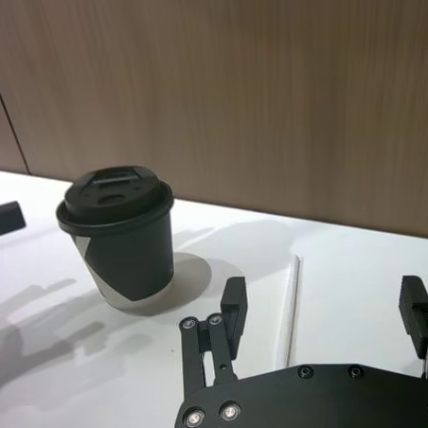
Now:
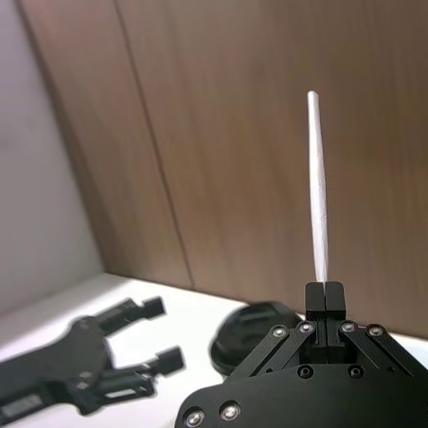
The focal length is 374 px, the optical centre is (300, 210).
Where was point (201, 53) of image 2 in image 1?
out of view
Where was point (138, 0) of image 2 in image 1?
out of view
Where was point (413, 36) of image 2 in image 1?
out of view
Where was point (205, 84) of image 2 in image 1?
out of view
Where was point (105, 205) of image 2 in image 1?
out of view
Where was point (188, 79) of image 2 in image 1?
out of view
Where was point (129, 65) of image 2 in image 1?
out of view
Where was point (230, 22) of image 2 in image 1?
out of view
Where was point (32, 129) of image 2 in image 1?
out of view
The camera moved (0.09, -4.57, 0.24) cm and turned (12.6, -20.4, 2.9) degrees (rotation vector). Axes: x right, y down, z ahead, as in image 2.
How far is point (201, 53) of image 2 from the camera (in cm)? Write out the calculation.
Same point in image 1: out of view, so can't triangulate
Estimated depth: about 46.5 cm
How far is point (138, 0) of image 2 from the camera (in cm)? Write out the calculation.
Same point in image 1: out of view, so can't triangulate
Estimated depth: about 48.6 cm
